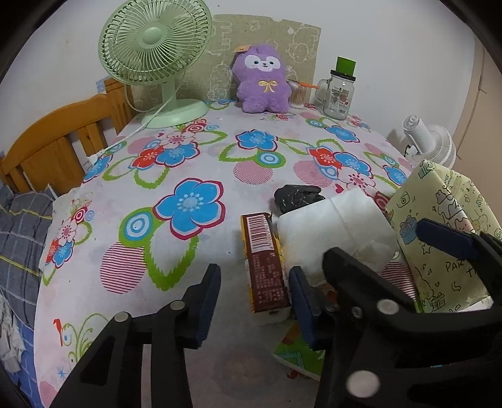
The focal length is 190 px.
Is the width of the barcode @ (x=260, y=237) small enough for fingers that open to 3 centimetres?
yes

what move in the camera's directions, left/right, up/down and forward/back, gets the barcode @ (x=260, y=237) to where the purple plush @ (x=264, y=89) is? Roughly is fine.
right 2 centimetres / up 31 centimetres / forward 24 centimetres

